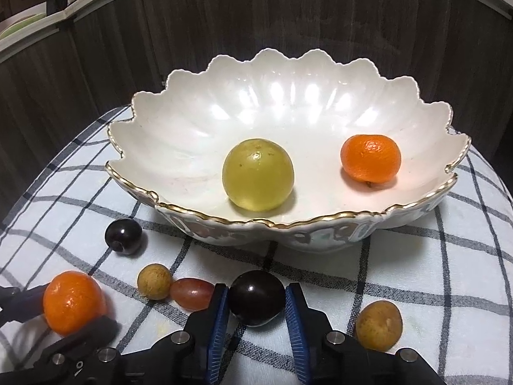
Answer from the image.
1. Which piece, left or right, would the small mandarin seen at (369, 157) land in if the picture were sliced top to bottom at a point between the blueberry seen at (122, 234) and the small mandarin seen at (369, 157)?
A: right
B: left
A
2. Leave the leftmost of the two items and take the other. Which one gets taken, the large green grape seen at (256, 170) or the blueberry?
A: the large green grape
B: the blueberry
A
3. A person facing toward the camera: which side of the small mandarin seen at (369, 157) is the large green grape seen at (256, 170) on for them, left or right?
A: right
B: left
A
